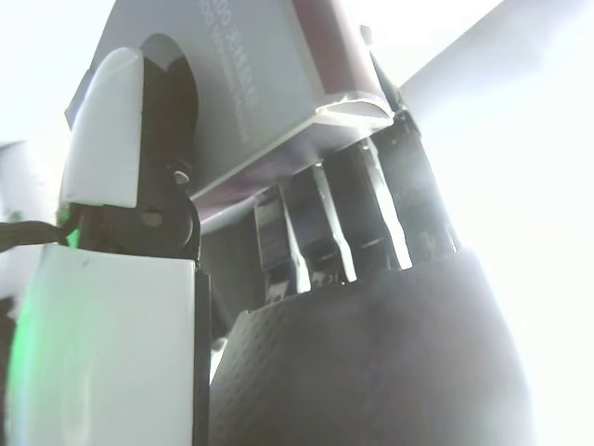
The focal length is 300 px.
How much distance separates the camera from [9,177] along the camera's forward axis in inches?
8.63
